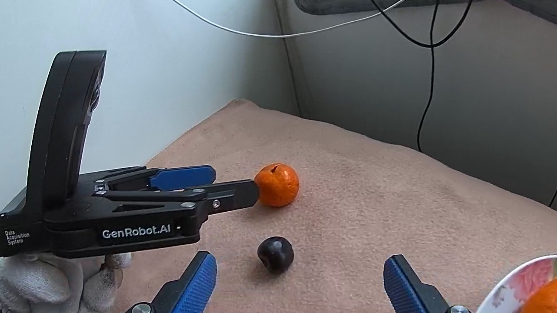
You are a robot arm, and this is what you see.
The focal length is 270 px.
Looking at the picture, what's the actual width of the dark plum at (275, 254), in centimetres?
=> 2.6 cm.
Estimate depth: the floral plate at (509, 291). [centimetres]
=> 12.1 cm.
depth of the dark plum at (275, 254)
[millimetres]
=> 188 mm.
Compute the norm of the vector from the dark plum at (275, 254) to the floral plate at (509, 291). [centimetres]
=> 16.6 cm.
